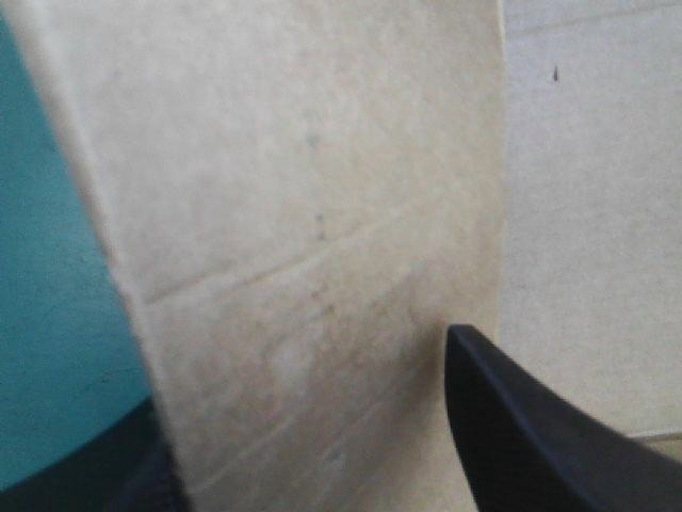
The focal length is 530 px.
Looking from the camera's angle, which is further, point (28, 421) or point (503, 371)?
point (28, 421)

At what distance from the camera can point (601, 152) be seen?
171 mm

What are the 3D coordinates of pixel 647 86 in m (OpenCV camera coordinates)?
(0.097, -0.045, 0.167)

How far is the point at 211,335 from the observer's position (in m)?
0.075

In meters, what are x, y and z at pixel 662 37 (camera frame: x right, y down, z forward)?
(0.101, -0.059, 0.165)

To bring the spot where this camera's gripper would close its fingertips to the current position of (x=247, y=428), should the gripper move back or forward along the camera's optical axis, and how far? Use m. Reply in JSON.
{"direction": "back", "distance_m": 0.038}

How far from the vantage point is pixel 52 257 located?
0.655 feet

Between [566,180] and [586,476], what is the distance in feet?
0.418

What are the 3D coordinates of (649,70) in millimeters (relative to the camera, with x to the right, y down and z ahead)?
(98, -50, 167)

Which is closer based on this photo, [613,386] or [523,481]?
[523,481]

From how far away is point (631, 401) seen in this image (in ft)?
0.615

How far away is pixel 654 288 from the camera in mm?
178

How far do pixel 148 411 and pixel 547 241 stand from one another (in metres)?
0.139

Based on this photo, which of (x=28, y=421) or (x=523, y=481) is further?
(x=28, y=421)

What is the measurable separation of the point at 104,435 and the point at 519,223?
141mm

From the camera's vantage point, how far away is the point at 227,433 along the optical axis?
0.260ft

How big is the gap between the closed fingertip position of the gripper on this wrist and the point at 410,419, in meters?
0.020

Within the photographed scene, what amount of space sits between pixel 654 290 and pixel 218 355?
0.525ft

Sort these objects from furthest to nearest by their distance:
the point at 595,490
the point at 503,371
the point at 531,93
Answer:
1. the point at 531,93
2. the point at 503,371
3. the point at 595,490

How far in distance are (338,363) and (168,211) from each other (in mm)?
45

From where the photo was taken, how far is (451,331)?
0.113 metres

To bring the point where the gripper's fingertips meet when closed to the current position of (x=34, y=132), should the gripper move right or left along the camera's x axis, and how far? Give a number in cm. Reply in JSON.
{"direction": "left", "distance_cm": 11.0}

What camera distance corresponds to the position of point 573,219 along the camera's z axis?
17.6 centimetres

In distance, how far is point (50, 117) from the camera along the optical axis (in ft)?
0.625

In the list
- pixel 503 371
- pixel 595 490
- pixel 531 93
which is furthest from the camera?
pixel 531 93

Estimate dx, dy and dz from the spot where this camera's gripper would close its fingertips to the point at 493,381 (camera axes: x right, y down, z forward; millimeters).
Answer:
(25, -6, -30)

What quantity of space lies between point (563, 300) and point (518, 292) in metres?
0.015
